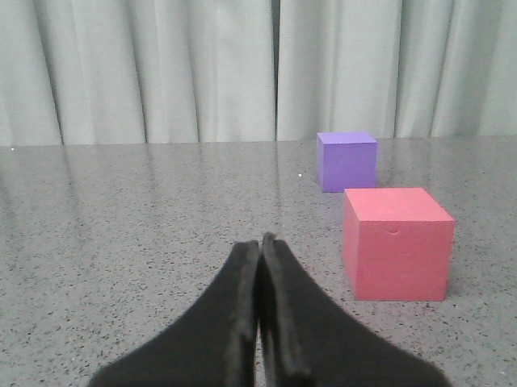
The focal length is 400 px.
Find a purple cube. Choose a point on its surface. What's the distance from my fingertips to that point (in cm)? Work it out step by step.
Where the fingertips would meet: pixel (257, 290), depth ≈ 11.6 cm
Purple cube: pixel (347, 160), depth ≈ 45.2 cm
Forward = object depth − fingertip depth = 45.2 − 11.6 = 33.6 cm
Right of the fingertips ≈ 10.1 cm
Down from the fingertips ≈ -5.3 cm
Distance = √(forward² + right² + down²) = √(33.6² + 10.1² + (-5.3)²) = 35.5 cm
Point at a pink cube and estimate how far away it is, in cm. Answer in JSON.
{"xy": [396, 243], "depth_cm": 26.0}
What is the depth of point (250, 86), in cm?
67.1
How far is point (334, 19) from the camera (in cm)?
63.3
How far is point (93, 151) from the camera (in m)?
0.688
